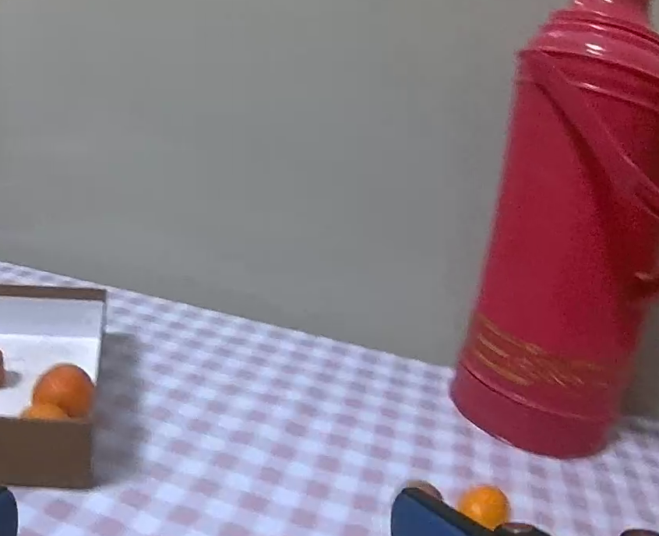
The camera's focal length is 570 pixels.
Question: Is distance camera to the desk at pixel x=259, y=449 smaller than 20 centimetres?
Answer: No

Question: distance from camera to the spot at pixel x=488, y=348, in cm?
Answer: Roughly 44.1 centimetres

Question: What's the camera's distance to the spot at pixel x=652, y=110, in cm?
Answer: Roughly 35.0 centimetres

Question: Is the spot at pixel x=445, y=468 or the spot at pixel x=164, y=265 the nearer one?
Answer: The spot at pixel x=445, y=468

